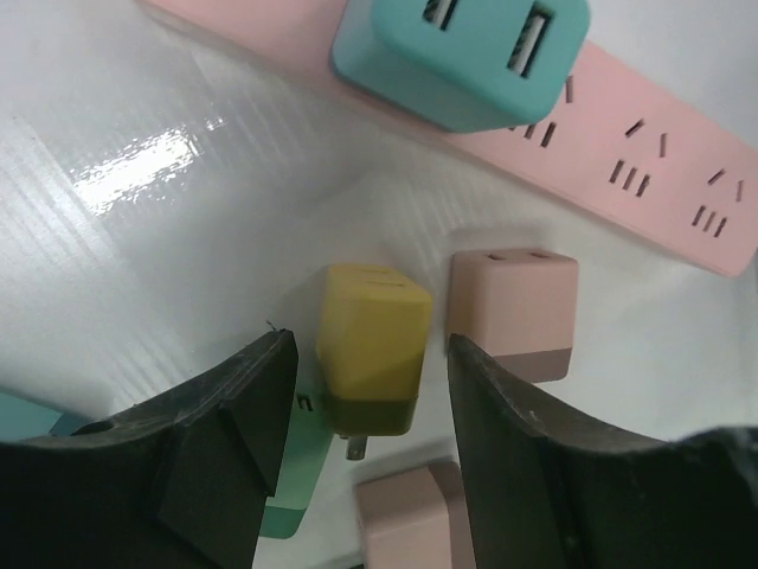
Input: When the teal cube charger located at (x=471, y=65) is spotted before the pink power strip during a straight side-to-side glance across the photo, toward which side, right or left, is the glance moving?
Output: Right.
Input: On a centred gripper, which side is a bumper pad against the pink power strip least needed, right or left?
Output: Left.
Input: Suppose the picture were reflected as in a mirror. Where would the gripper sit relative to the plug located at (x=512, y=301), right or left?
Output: Right.
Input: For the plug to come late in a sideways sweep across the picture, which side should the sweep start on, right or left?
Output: Left.
